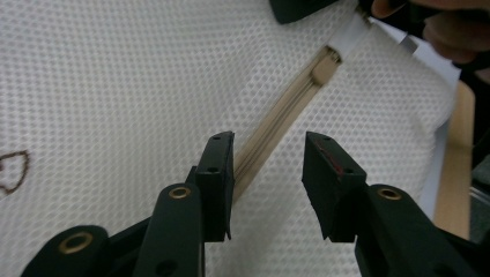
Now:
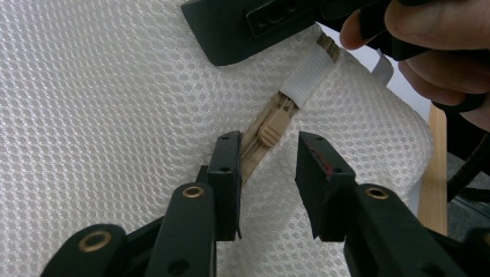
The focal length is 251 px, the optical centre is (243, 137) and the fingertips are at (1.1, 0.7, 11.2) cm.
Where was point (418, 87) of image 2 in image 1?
[439, 47]
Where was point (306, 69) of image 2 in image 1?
[348, 30]
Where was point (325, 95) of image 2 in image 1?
[363, 54]
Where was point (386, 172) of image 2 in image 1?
[415, 113]
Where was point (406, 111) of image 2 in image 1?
[431, 69]
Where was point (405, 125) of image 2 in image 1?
[430, 80]
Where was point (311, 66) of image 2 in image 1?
[351, 28]
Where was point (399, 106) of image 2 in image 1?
[425, 65]
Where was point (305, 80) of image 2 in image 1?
[347, 39]
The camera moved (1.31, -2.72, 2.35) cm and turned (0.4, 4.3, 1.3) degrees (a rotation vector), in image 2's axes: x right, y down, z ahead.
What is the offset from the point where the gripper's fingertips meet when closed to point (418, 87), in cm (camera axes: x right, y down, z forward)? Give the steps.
In image 1: (439, 47)
Lens distortion: small
With the camera's turn undone = (439, 47) rotated by (-0.4, -4.3, -1.3) degrees = (408, 50)
Shift in y = 50 - 87 = -37 px
Pixels from centre = 50 - 137 = -87 px
Depth = (focal length * move down - pixels from centre * move ahead) / shift = (251 * (-2.72) - (-87) * 2.35) / (-37) = (-682.72 - (-204.45)) / (-37) = -478.27 / (-37) = 12.9 cm
Right of the camera = (x - centre x) * depth / focal length = (418 - 243) * 12.9 / 251 = 9.0 cm
Down from the camera = (y - centre y) * depth / focal length = (87 - 137) * 12.9 / 251 = -2.6 cm
Offset = (right, down, depth) - fingertips = (9.0, -2.6, 12.9) - (1.1, 0.7, 11.2) = (7.9, -3.3, 1.7) cm
If I closed now, would that point be between the fingertips? no
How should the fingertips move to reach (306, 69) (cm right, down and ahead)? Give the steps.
In image 1: (348, 30)
Lens distortion: small
With the camera's turn undone = (348, 30) rotated by (-0.4, -4.3, -1.3) degrees = (324, 33)
Shift in y = 33 - 69 = -36 px
Pixels from centre = 33 - 137 = -104 px
Depth = (focal length * move down - pixels from centre * move ahead) / shift = (251 * (-2.72) - (-104) * 2.35) / (-36) = (-682.72 - (-244.4)) / (-36) = -438.32 / (-36) = 12.2 cm
Right of the camera = (x - centre x) * depth / focal length = (306 - 243) * 12.2 / 251 = 3.1 cm
Down from the camera = (y - centre y) * depth / focal length = (69 - 137) * 12.2 / 251 = -3.3 cm
Offset = (right, down, depth) - fingertips = (3.1, -3.3, 12.2) - (1.1, 0.7, 11.2) = (2.0, -4.0, 1.0) cm
If I closed now, would that point be between the fingertips? no
